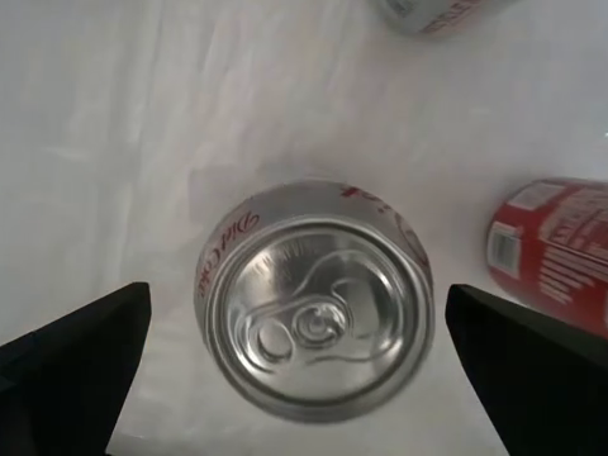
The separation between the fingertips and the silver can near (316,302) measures 13 millimetres.
